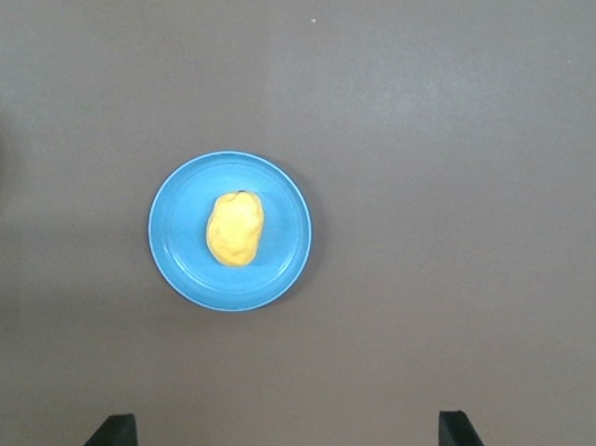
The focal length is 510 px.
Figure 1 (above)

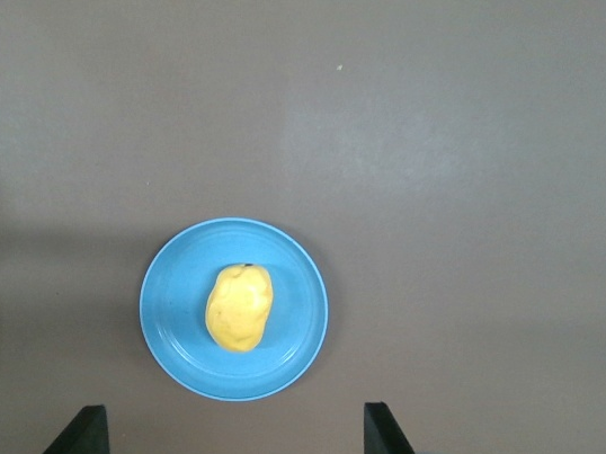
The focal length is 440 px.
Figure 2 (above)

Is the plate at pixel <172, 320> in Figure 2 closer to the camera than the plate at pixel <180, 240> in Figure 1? Yes.
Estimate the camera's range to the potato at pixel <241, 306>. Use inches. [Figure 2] 16.7 inches.
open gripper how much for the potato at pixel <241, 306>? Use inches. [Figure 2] 2.5 inches.
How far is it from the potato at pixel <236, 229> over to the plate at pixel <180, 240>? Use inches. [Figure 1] 3.5 inches.
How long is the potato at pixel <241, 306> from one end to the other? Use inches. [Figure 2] 3.5 inches.
